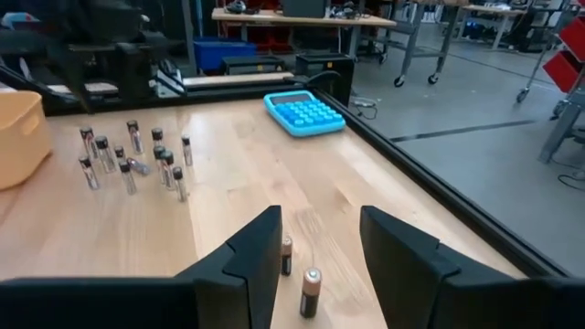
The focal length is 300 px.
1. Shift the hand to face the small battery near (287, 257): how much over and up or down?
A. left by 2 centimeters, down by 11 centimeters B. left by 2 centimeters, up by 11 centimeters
A
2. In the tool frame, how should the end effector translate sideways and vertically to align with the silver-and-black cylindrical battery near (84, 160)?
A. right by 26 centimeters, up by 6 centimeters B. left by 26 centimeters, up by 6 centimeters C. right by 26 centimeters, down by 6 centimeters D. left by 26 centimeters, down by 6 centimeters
D
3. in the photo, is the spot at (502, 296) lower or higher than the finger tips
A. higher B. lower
B
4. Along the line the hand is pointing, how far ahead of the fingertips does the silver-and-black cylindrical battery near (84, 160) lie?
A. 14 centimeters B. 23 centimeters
B
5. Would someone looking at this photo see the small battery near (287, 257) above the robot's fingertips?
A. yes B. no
B
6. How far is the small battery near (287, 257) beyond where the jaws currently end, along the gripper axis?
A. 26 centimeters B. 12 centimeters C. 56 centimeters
B
